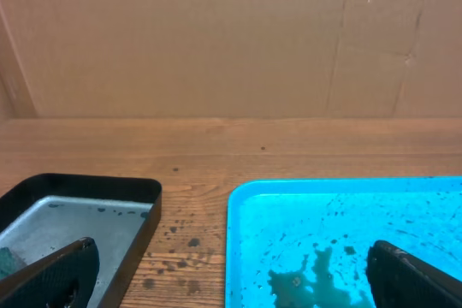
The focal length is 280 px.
Looking down the gripper's axis, the fingertips are behind the turquoise tray at (x=438, y=213) by 20.1 centimetres.
In the left-right direction, the turquoise tray at (x=438, y=213) is displaced from the claw by 25.2 centimetres to the right.
